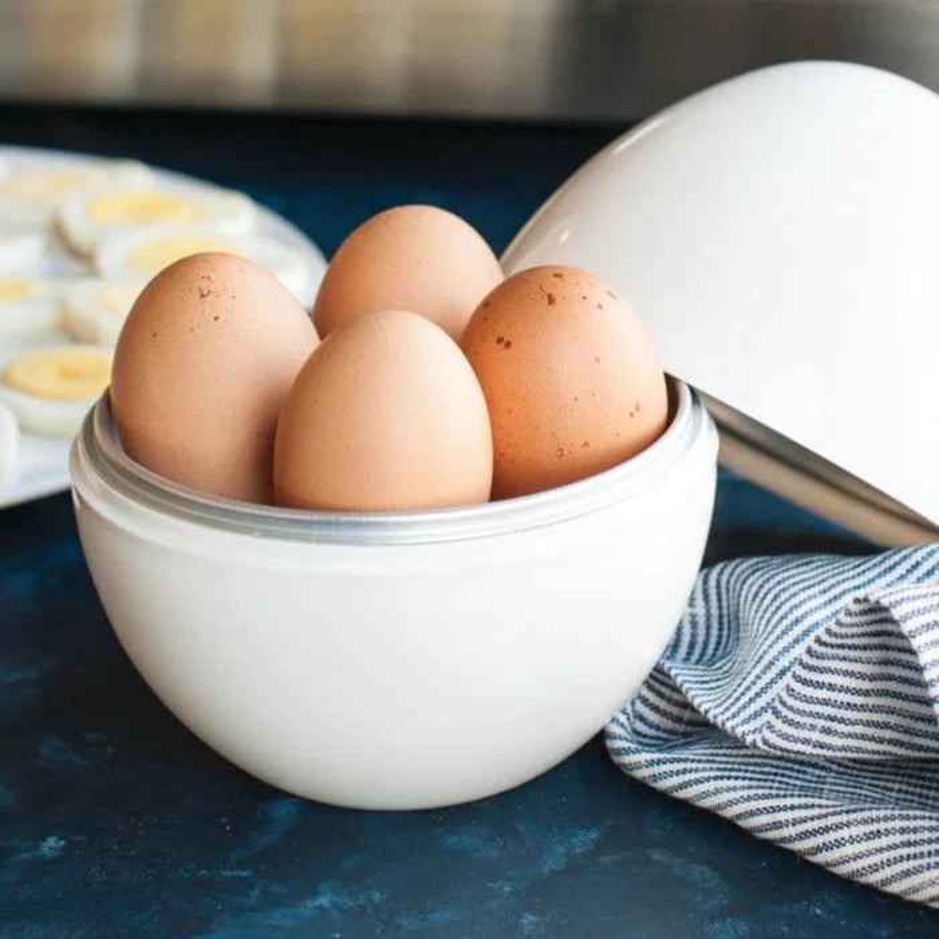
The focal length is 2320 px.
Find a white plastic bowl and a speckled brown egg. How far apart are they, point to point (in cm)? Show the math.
White plastic bowl: at (398, 619), depth ~ 47.4 cm
Speckled brown egg: at (208, 374), depth ~ 49.5 cm
Difference across the image ~ 6.5 cm
Depth difference = 49.5 - 47.4 = 2.1 cm
Total distance = sqrt(difference across the image**2 + depth difference**2) = sqrt(6.5**2 + 2.1**2) = 6.8 cm
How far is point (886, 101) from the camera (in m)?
0.60
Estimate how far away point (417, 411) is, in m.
0.47
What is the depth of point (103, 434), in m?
0.51
